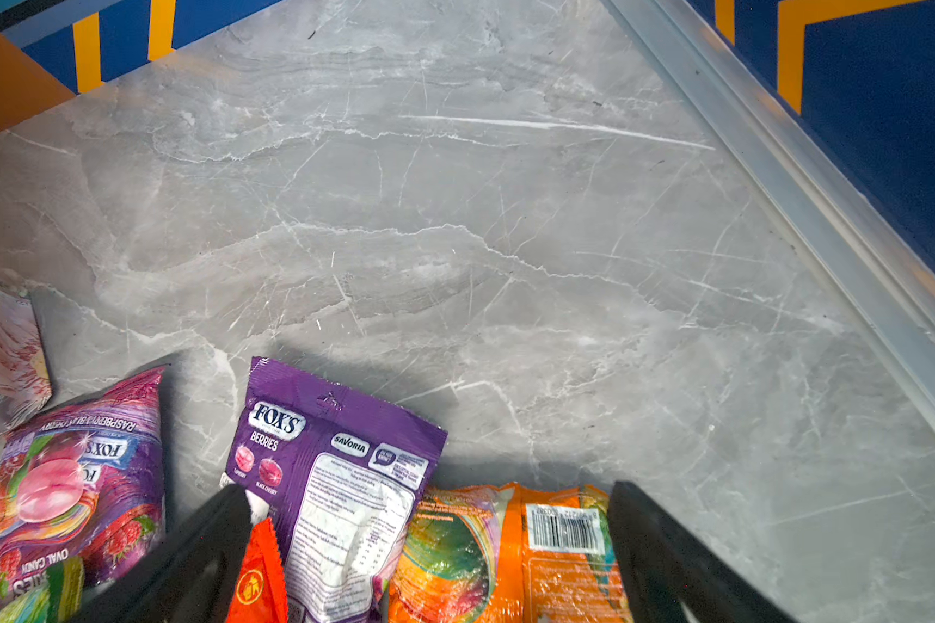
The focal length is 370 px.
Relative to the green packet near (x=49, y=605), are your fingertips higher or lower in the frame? In the frame, the fingertips appear higher than the green packet near (x=49, y=605).
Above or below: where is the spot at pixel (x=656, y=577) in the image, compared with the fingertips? In the image, the spot at pixel (x=656, y=577) is below the fingertips.
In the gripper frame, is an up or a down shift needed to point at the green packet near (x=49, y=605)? Move down.
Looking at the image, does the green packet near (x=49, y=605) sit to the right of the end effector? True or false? false
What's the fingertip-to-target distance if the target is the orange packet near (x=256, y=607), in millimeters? Approximately 139 mm.
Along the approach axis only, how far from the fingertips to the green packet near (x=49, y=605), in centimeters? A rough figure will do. Roughly 4 cm ahead of the tips.
